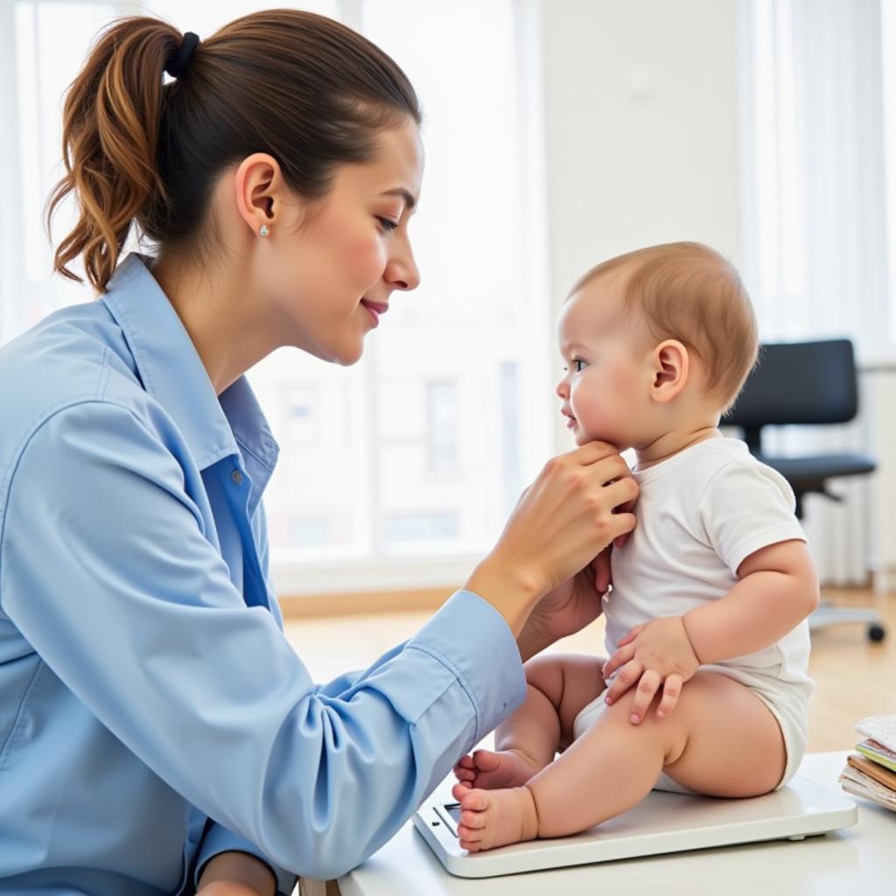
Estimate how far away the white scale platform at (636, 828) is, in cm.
91.8
